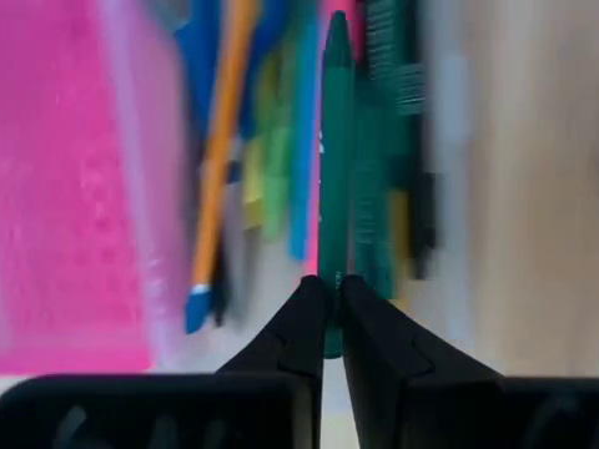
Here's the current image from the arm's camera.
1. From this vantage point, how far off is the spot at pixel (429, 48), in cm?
15.4 centimetres.
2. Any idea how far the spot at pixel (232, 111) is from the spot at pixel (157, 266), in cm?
8.0 centimetres.
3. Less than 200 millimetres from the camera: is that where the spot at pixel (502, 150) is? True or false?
True.
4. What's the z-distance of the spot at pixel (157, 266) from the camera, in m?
0.186 metres.
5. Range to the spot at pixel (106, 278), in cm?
22.5 centimetres.
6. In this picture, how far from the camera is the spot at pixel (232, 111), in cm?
15.6 centimetres.
